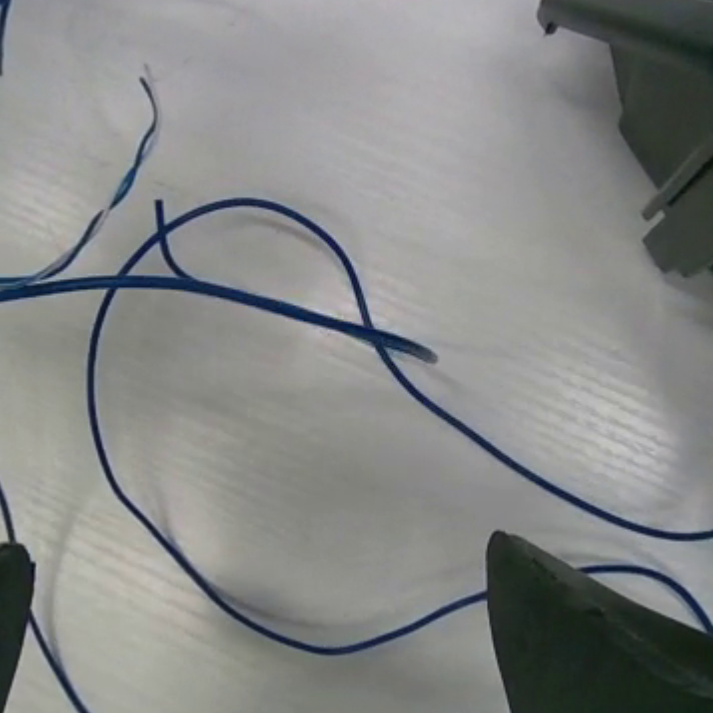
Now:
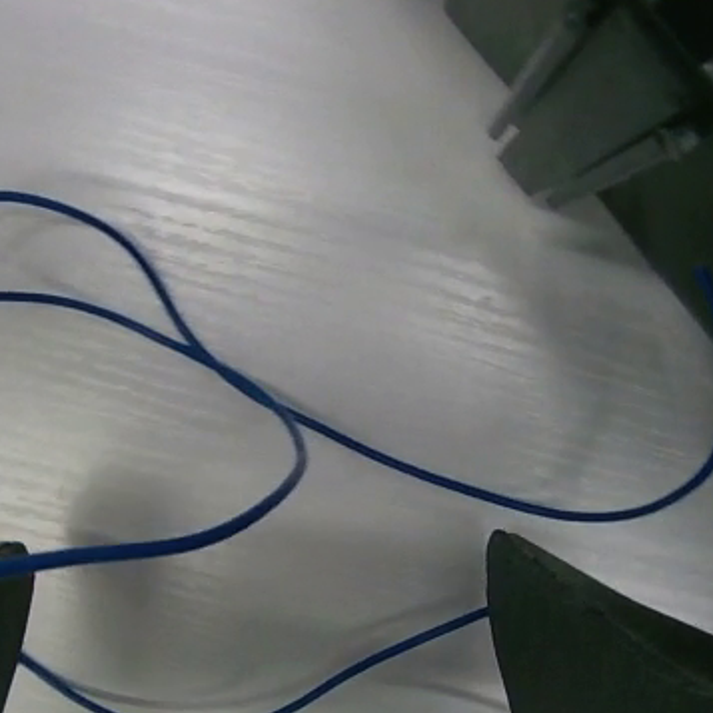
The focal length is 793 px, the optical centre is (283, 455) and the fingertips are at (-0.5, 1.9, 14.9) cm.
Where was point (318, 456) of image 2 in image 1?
[457, 450]
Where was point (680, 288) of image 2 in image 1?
out of view
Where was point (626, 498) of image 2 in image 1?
[706, 524]
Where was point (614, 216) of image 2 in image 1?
out of view
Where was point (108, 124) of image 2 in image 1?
[345, 174]
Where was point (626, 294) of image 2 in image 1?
out of view
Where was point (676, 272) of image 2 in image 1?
out of view
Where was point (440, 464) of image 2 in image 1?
[557, 476]
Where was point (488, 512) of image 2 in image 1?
[585, 520]
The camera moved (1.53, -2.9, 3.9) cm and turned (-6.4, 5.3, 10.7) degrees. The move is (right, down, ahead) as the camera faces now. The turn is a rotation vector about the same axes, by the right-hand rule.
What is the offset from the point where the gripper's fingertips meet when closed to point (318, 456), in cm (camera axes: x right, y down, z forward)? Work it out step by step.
In image 1: (457, 450)
Lens distortion: small
Corrected for the turn = (457, 450) rotated by (6.4, -5.3, -10.7) degrees = (371, 337)
Disparity in y = 337 - 456 = -119 px
Pixels from centre = 337 - 455 = -118 px
Depth = (focal length * move down - pixels from centre * move ahead) / disparity = (793 * (-2.9) - (-118) * 3.9) / (-119) = (-2299.7 - (-460.2)) / (-119) = -1839.5 / (-119) = 15.5 cm
Right of the camera = (x - centre x) * depth / focal length = (318 - 283) * 15.5 / 793 = 0.7 cm
Down from the camera = (y - centre y) * depth / focal length = (456 - 455) * 15.5 / 793 = 0.0 cm
From the fingertips = (right, down, depth) - fingertips = (0.7, 0.0, 15.5) - (-0.5, 1.9, 14.9) = (1.2, -1.9, 0.6) cm
Is that point where the fingertips would close? no
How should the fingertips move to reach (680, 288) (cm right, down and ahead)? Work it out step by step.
In image 1: out of view, so can't triangulate
Depth by eye: about 13.7 cm
Right of the camera = (x - centre x) * depth / focal length = (680 - 283) * 13.7 / 793 = 6.9 cm
Down from the camera = (y - centre y) * depth / focal length = (288 - 455) * 13.7 / 793 = -2.9 cm
From the fingertips = (right, down, depth) - fingertips = (6.9, -2.9, 13.7) - (-0.5, 1.9, 14.9) = (7.4, -4.8, -1.2) cm
Is that point where the fingertips would close? no
